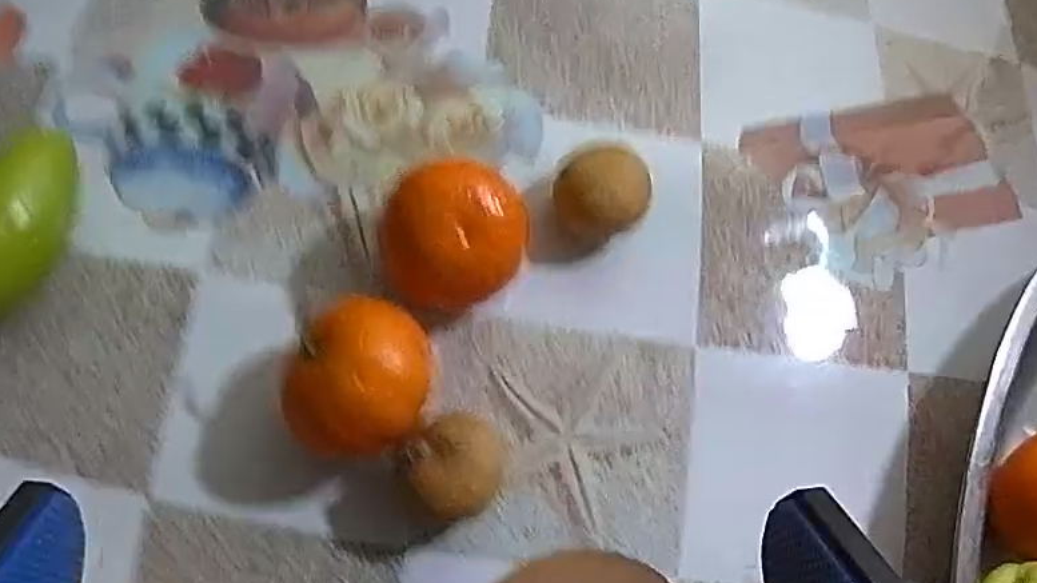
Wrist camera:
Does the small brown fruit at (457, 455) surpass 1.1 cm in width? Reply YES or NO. YES
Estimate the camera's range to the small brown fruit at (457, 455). Around 174 mm.
